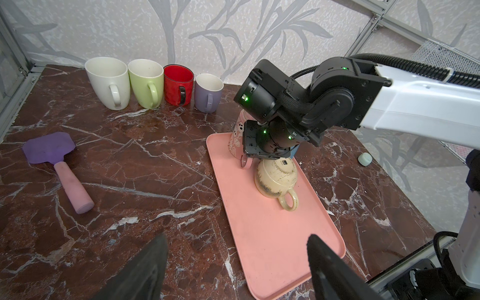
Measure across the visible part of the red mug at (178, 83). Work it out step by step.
Physical size ≈ 11.9 cm
Edges: (178, 65), (178, 105)
Size in the image = 105 − 65 = 40 px
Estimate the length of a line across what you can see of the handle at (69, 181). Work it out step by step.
Physical size ≈ 10.4 cm
Edges: (59, 162), (86, 211)
Size in the image = √((86 − 59)² + (211 − 162)²) = 56 px
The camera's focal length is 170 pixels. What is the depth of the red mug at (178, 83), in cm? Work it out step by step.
Depth = focal length × physical size / size in the image = 170 × 11.9 / 40 = 50.6 cm
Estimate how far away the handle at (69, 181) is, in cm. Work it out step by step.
Depth = focal length × physical size / size in the image = 170 × 10.4 / 56 = 31.6 cm
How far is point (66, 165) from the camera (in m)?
0.32
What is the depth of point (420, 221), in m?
0.56
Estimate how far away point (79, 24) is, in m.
0.47
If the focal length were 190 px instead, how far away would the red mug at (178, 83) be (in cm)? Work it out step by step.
Depth = focal length × physical size / size in the image = 190 × 11.9 / 40 = 56.5 cm
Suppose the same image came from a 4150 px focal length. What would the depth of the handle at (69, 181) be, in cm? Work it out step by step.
Depth = focal length × physical size / size in the image = 4150 × 10.4 / 56 = 770.7 cm
